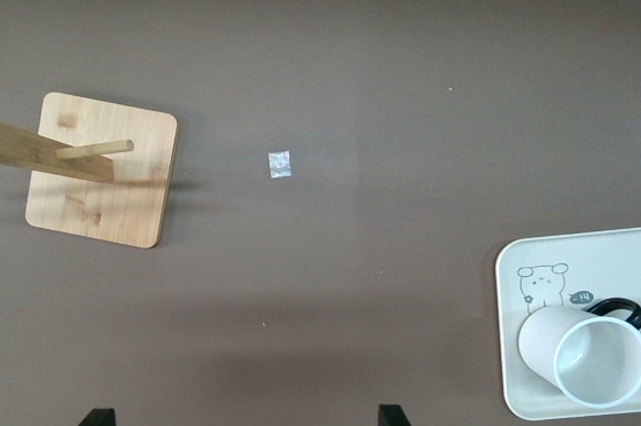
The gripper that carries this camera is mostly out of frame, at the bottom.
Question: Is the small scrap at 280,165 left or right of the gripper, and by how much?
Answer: 1.3cm to the right.

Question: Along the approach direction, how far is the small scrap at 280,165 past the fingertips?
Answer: 37.1cm.

